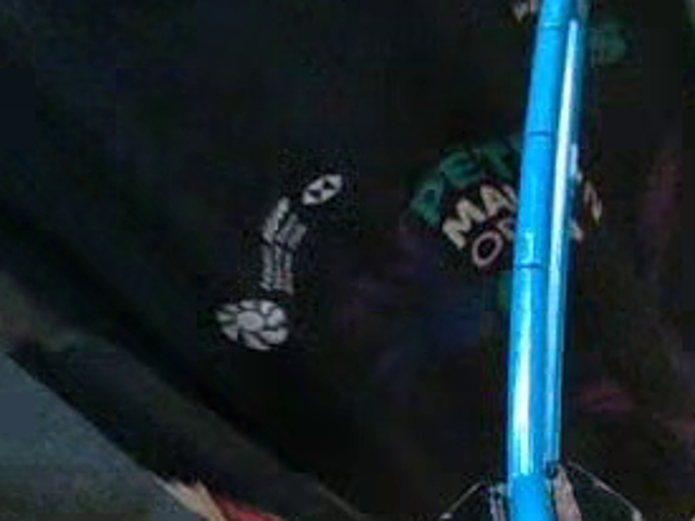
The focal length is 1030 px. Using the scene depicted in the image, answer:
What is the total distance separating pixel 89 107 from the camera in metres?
0.346

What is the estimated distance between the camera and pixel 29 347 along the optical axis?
372 millimetres

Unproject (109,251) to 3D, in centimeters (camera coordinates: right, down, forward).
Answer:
(-8.4, -0.2, 37.7)

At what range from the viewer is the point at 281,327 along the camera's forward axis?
426 mm

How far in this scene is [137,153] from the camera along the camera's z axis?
360 mm

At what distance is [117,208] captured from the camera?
36.9cm

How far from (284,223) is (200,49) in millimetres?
80

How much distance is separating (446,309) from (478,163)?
72mm

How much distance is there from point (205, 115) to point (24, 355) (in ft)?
0.354

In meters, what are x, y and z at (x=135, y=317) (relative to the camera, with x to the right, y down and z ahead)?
(-0.080, 0.022, 0.396)

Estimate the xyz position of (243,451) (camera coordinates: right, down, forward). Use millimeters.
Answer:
(-44, 82, 435)

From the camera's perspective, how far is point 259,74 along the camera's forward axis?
36.1cm

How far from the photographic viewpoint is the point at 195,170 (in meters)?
0.373

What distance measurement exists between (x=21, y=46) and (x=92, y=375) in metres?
0.120

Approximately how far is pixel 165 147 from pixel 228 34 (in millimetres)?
45

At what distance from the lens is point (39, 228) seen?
360 millimetres

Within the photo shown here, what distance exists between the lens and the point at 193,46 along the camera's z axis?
34.9cm

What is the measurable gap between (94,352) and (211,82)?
0.352ft
